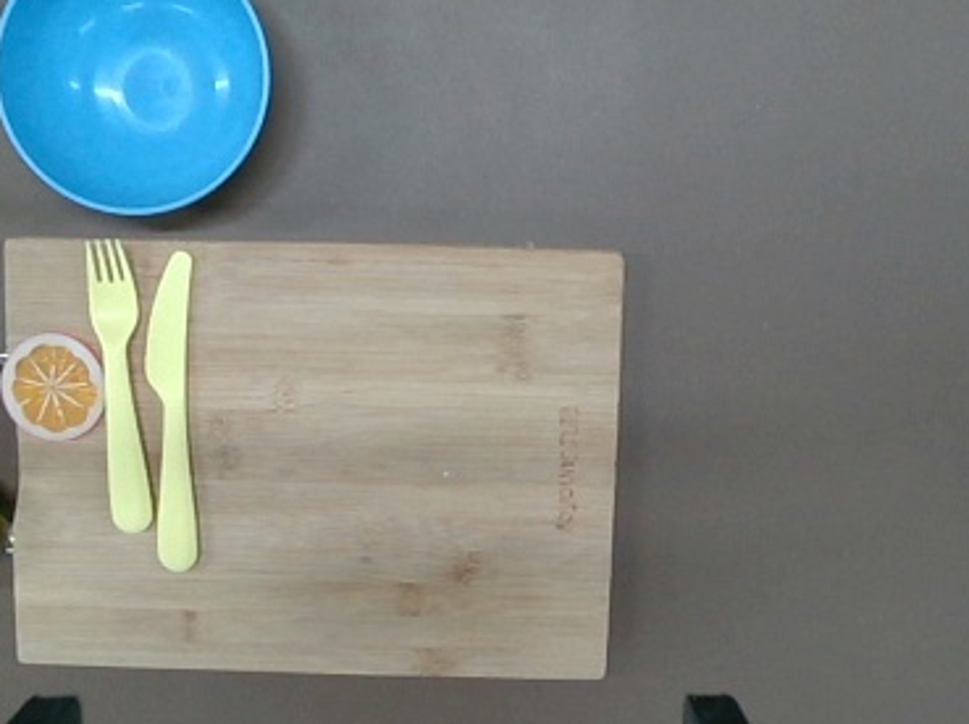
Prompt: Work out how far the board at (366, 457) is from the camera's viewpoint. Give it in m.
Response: approx. 0.549 metres

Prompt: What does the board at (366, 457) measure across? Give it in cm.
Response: approx. 32.4 centimetres

